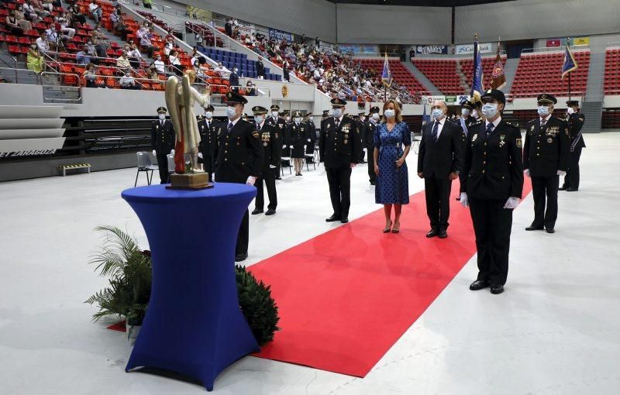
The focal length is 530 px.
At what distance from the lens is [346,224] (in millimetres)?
7070

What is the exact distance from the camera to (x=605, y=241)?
19.4 feet

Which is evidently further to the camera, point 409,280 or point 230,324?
point 409,280

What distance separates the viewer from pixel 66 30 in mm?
15070

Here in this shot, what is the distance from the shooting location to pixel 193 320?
2.81 meters

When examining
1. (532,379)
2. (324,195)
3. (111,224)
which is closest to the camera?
(532,379)

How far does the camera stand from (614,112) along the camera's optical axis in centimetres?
2962

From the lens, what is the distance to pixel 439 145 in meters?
5.95

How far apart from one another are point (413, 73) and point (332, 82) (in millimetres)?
12113

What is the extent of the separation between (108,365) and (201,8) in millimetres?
24931

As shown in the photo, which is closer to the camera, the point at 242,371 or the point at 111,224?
the point at 242,371

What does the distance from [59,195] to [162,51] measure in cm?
1003

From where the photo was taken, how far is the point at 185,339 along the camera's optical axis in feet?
9.26

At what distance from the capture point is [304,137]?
13.5 m

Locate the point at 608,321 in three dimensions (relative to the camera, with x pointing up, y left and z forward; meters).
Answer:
(-0.84, -2.02, 3.57)

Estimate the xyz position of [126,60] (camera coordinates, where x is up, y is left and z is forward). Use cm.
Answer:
(385, 515, 1488)

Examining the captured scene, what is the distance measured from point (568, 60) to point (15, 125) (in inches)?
784

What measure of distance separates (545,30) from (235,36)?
21274mm

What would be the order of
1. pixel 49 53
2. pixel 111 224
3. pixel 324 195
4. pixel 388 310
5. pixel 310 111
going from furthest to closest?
pixel 310 111 > pixel 49 53 > pixel 324 195 > pixel 111 224 > pixel 388 310

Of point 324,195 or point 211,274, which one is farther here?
point 324,195

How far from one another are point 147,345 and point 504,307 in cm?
253

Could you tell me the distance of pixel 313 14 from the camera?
1326 inches

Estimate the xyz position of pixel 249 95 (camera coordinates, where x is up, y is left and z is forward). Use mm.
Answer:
(3540, 2113, 18375)
